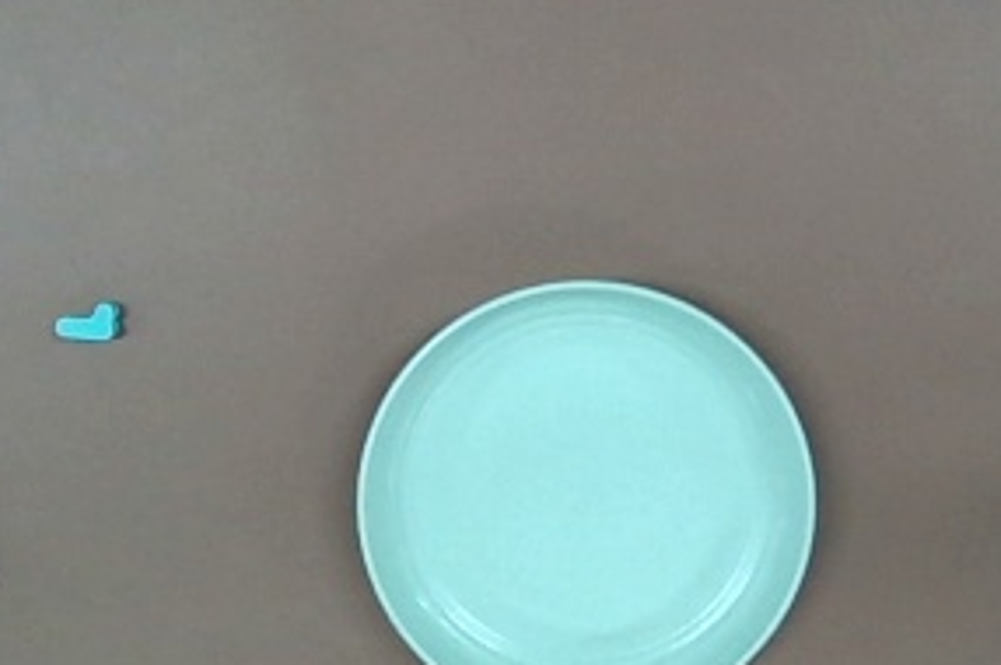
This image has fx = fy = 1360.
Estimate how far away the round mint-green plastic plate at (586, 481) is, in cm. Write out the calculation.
True size ≈ 19.8 cm
Opposite edges: (427, 345), (744, 662)
Size in pixels = √((744 - 427)² + (662 - 345)²) = 448 px
Distance from the camera = focal length × true size / size in pixels = 1360 × 19.8 / 448 = 60.1 cm
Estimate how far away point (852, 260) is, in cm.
60.2
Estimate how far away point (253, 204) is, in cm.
59.8
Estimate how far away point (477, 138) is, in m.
0.596
